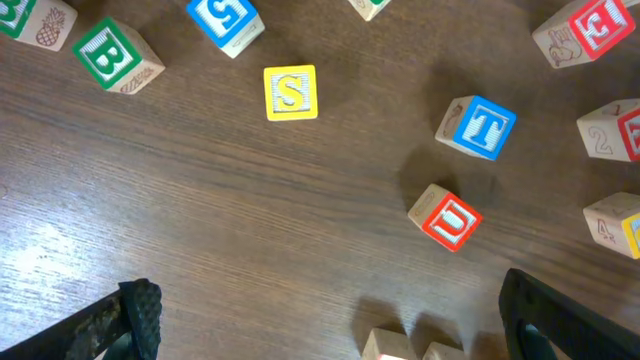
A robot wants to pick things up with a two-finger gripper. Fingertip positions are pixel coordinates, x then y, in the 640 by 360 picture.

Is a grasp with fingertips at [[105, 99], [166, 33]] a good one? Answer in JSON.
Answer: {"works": true}

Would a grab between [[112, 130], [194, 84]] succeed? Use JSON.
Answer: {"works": false, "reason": "slips"}

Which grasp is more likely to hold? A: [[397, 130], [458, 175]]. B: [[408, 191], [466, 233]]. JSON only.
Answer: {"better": "B", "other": "slips"}

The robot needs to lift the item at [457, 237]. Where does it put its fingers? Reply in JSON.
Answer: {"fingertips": [[420, 241], [445, 178]]}

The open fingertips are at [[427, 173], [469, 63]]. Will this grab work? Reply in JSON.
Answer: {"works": true}

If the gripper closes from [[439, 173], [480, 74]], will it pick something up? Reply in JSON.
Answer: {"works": true}

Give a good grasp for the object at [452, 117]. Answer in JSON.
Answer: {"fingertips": [[412, 107], [518, 148]]}

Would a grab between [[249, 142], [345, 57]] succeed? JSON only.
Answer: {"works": true}

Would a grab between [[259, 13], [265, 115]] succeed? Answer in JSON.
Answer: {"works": false, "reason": "finger_hits_object"}

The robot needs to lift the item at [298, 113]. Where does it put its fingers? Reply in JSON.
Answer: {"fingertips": [[254, 98], [334, 95]]}

